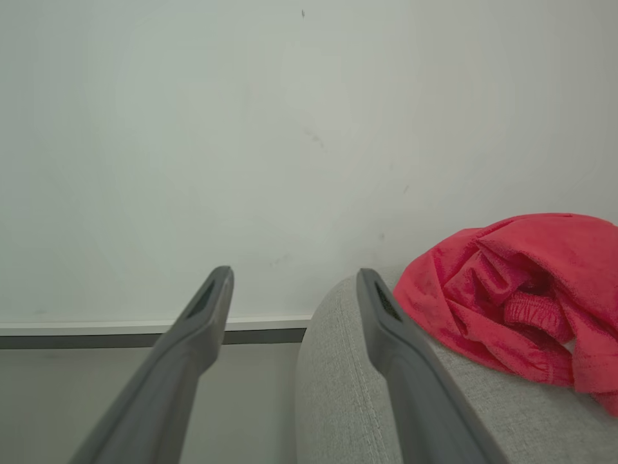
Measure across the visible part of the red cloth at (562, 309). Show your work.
True size ≈ 10.7 cm
Opposite edges: (535, 381), (598, 219)
Size in the image = √((598 - 535)² + (381 - 219)²) = 174 px
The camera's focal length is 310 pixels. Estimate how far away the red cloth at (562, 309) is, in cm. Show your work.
Distance from the camera = focal length × true size / size in the image = 310 × 10.7 / 174 = 19.1 cm
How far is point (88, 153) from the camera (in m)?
0.475
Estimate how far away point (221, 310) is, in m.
0.091
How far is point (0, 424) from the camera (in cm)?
51.3
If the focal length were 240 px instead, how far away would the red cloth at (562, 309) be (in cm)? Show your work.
Distance from the camera = focal length × true size / size in the image = 240 × 10.7 / 174 = 14.8 cm
